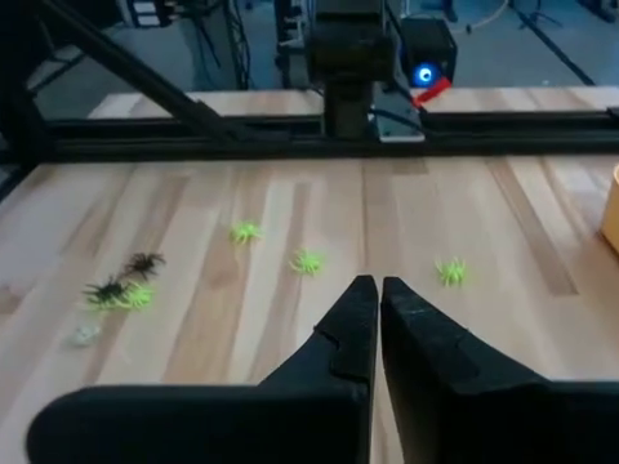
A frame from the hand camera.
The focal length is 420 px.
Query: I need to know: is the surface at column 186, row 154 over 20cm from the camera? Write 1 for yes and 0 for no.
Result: 1
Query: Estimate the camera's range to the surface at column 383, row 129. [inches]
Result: 18.5in.
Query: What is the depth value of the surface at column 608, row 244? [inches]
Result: 13.6in.
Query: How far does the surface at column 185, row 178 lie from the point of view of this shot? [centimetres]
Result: 47.0cm.
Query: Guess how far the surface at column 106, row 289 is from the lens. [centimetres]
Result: 35.1cm.
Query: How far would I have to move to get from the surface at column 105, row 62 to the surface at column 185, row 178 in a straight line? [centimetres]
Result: 14.4cm.
